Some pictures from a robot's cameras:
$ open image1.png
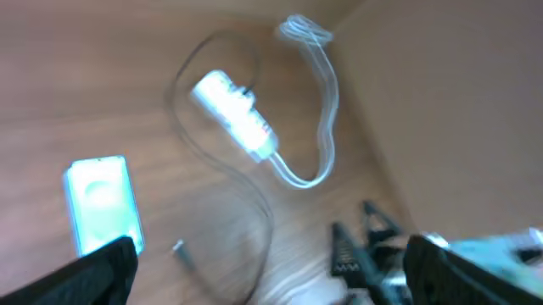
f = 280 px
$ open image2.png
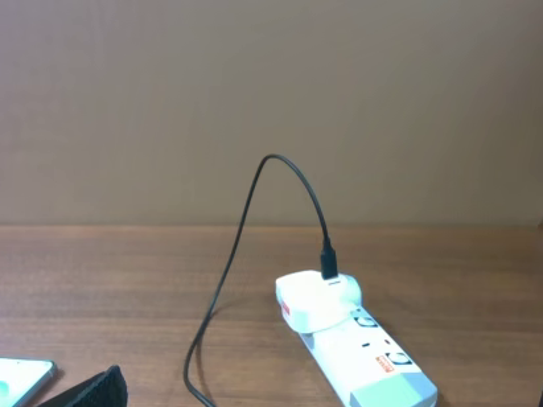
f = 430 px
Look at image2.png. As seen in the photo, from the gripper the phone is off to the left.
